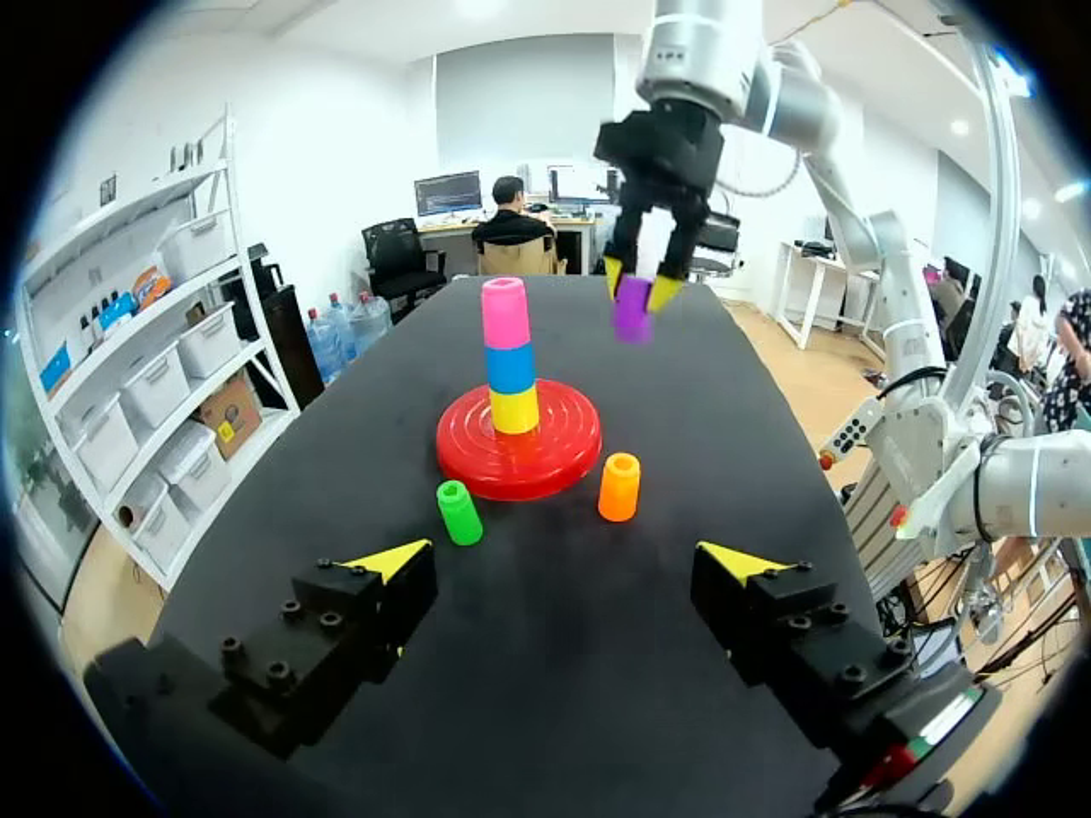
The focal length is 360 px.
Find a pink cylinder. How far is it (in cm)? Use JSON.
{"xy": [505, 316], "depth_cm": 28.5}
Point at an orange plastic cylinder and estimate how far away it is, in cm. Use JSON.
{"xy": [619, 493], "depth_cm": 27.4}
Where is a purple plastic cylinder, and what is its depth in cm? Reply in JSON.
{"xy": [631, 305], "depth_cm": 29.8}
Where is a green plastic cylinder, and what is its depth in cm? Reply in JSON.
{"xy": [456, 503], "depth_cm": 24.7}
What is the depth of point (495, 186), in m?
1.580
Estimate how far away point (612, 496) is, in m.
0.278
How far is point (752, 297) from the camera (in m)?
3.068
